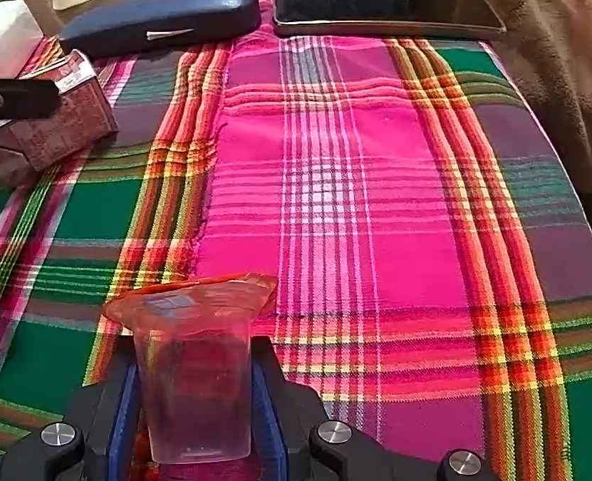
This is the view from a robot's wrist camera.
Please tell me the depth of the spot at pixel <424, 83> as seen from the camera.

Approximately 0.21m.

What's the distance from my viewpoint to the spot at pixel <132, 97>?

Approximately 0.23m.

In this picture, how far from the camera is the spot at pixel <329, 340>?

Approximately 0.13m.

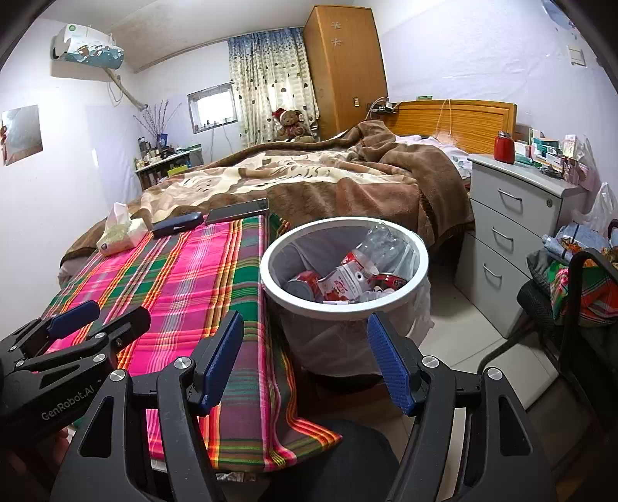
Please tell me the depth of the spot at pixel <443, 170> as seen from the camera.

Approximately 0.69m.

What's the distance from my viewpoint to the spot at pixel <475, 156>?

Approximately 0.61m.

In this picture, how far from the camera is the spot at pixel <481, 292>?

Approximately 0.72m.

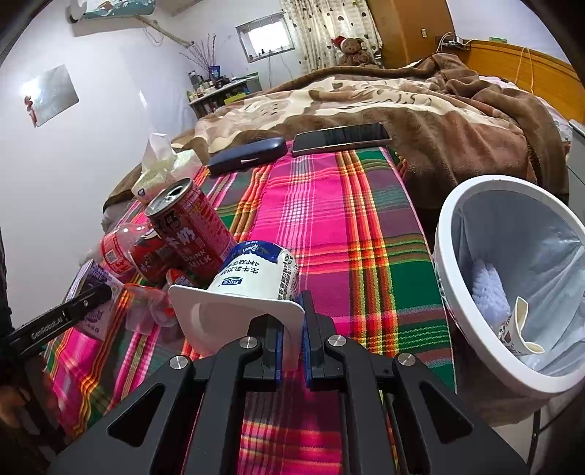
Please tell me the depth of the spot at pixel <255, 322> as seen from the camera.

Approximately 0.09m.

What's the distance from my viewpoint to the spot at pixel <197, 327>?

Approximately 0.10m.

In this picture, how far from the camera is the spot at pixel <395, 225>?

Approximately 0.18m.

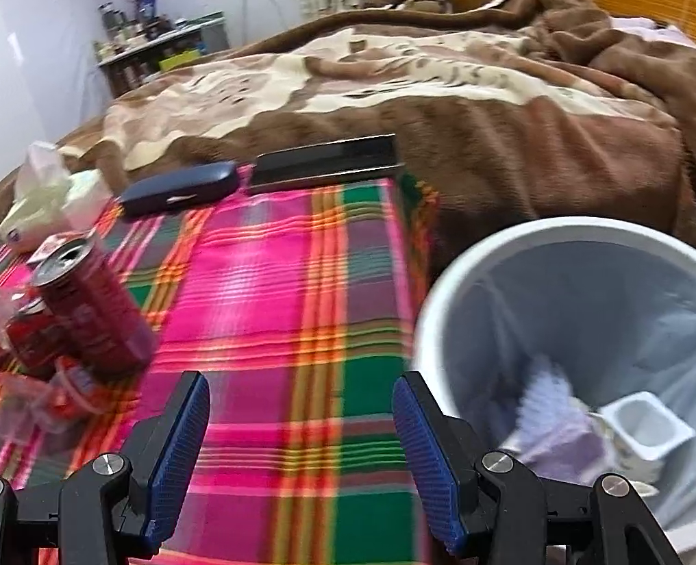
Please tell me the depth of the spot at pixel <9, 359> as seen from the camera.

Approximately 0.28m.

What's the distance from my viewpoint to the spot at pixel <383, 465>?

Approximately 0.18m.

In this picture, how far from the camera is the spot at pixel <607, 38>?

Approximately 0.73m.

